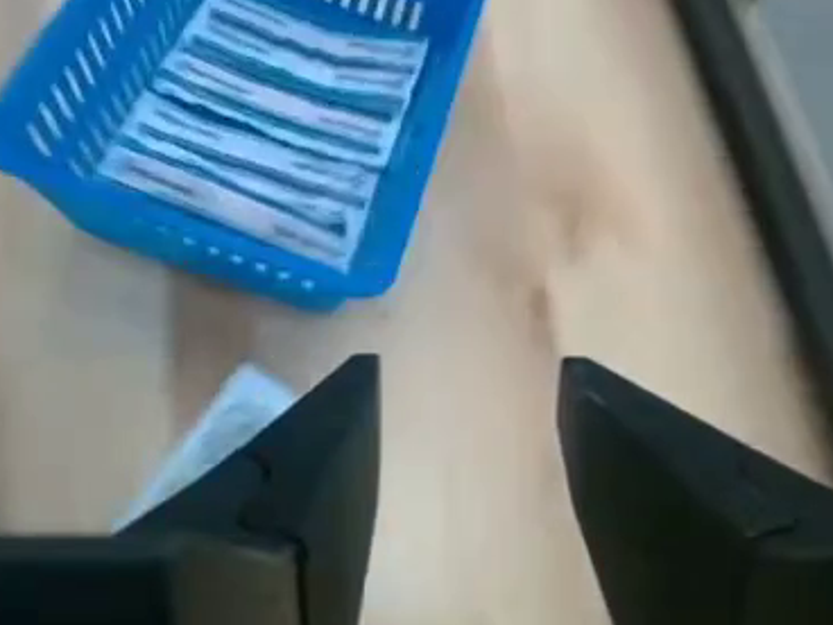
> I want to touch the blue basket located at (x=245, y=75). How should I move, in my own frame?
7.1cm to the left, 2.2cm up and 18.9cm forward.
